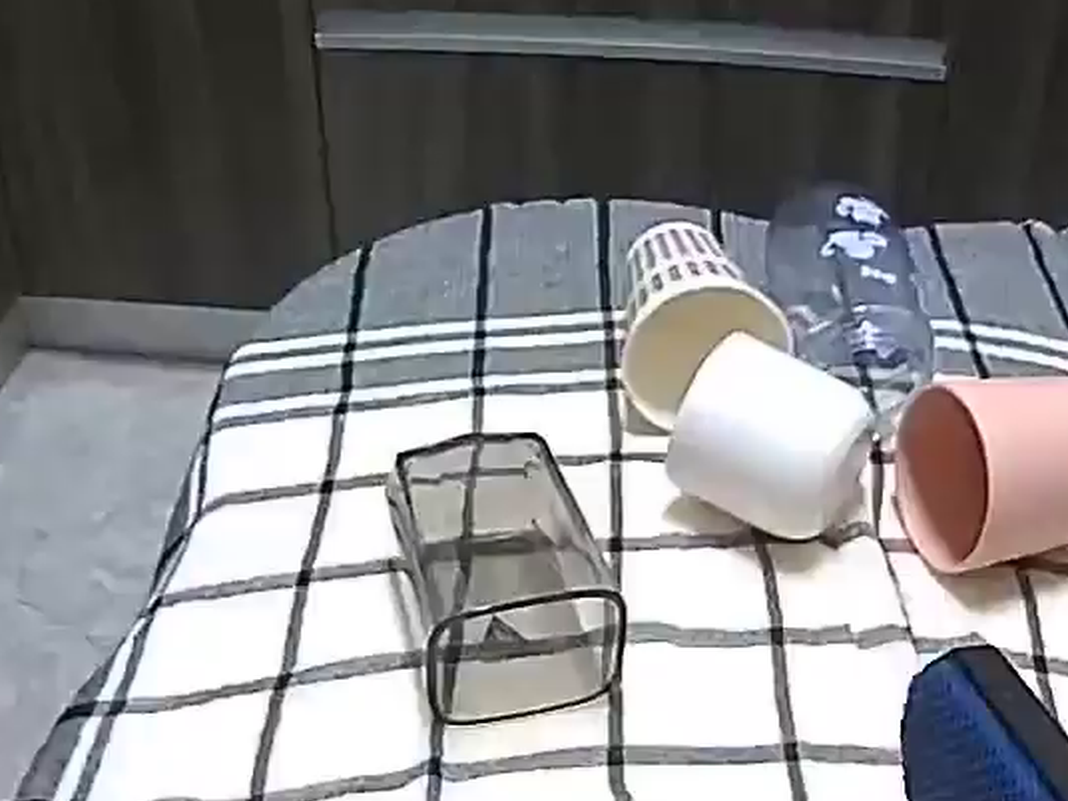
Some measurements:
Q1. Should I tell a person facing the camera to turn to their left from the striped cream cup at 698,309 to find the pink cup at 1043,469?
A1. yes

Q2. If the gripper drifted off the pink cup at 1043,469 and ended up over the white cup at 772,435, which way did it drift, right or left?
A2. left

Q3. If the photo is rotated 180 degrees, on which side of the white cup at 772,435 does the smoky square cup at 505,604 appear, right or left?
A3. right

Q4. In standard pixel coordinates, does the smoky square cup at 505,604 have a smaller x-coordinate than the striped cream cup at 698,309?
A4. yes

